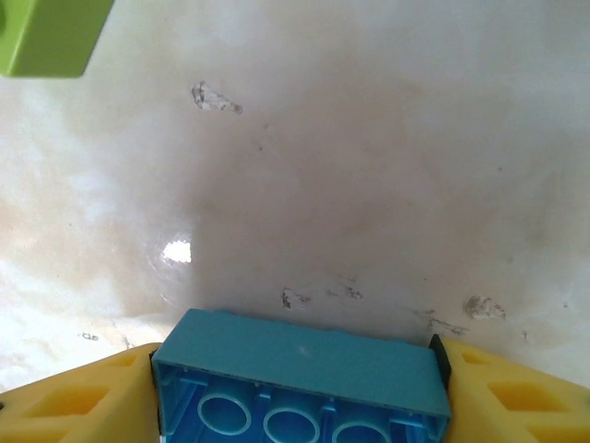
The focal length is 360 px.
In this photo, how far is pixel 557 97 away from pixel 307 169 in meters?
0.051

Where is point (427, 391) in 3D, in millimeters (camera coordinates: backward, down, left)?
(-79, 37, -29)

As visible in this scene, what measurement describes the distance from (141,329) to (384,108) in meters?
0.092

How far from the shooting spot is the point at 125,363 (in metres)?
0.079

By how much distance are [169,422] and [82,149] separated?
71 mm

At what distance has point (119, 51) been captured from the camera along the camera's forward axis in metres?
0.080

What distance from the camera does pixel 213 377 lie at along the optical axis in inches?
3.35

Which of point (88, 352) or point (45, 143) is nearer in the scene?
point (45, 143)

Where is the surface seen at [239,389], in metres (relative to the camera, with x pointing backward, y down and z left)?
(-0.084, 0.038, 0.013)

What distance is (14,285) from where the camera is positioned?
11.1cm

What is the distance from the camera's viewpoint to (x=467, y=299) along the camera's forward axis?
88 mm

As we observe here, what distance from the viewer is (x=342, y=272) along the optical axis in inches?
3.59

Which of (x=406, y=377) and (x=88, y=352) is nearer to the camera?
(x=406, y=377)

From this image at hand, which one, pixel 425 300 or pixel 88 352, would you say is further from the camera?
pixel 88 352

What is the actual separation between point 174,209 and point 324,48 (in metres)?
0.052

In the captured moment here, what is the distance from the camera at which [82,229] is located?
0.099m

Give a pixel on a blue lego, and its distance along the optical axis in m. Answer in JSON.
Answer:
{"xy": [300, 365], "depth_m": 0.082}

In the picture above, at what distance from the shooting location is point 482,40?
0.224ft
